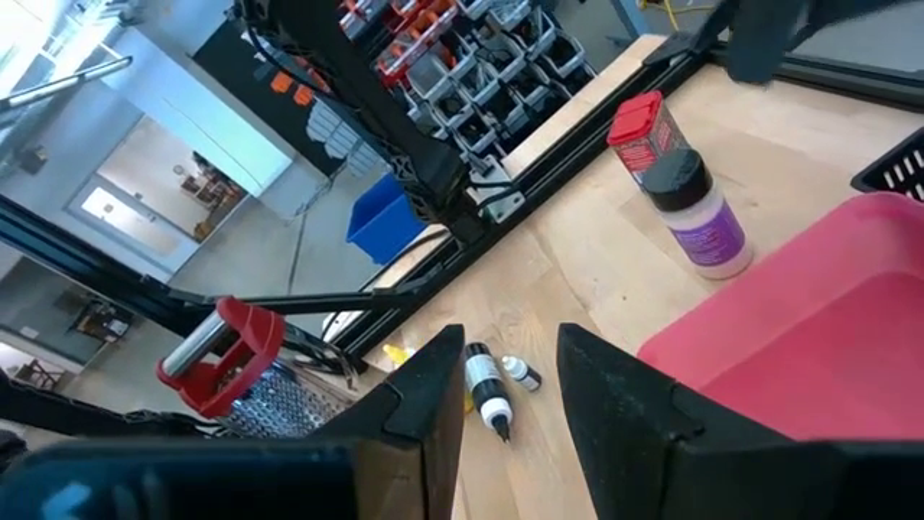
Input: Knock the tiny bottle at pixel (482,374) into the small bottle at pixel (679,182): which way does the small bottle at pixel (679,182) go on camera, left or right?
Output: right
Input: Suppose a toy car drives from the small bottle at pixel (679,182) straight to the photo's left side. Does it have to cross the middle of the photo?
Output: yes
